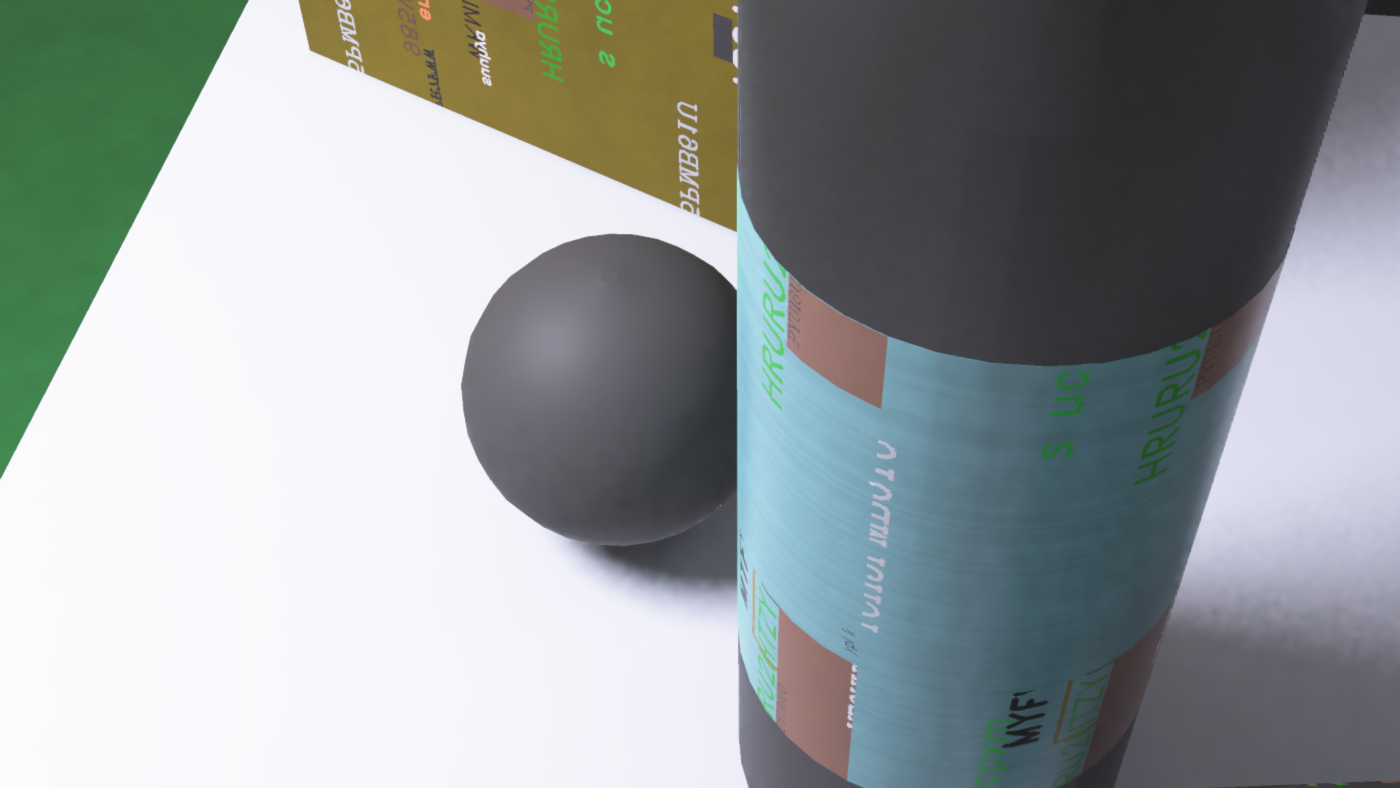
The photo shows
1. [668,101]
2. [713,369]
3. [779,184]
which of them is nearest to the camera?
[779,184]

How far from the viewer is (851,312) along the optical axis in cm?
21.5

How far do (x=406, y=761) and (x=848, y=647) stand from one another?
0.119 m

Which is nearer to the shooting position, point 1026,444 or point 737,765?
point 1026,444

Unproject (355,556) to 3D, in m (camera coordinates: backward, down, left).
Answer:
(-0.379, 0.036, 0.077)

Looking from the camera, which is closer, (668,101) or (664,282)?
(664,282)

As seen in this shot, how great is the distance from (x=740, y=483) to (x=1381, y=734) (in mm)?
157

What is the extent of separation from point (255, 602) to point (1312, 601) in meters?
0.229

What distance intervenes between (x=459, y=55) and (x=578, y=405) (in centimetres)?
16.8

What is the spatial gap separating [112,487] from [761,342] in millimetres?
213

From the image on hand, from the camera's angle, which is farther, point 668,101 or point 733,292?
point 668,101

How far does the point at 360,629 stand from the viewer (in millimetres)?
366

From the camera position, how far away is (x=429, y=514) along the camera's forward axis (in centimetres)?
38.7

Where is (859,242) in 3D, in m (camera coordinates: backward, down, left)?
(-0.206, -0.018, -0.019)

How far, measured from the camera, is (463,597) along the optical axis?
37.1 centimetres

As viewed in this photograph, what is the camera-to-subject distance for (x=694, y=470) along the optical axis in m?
0.343

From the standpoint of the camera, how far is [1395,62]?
493mm

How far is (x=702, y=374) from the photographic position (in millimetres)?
339

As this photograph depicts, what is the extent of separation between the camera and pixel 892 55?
0.186 m

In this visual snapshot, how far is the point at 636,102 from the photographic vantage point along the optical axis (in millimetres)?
437

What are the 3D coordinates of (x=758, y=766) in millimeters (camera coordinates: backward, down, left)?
(-324, 71, -11)

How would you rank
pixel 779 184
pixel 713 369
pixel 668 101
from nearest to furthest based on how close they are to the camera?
pixel 779 184 < pixel 713 369 < pixel 668 101

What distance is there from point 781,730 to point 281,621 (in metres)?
0.124
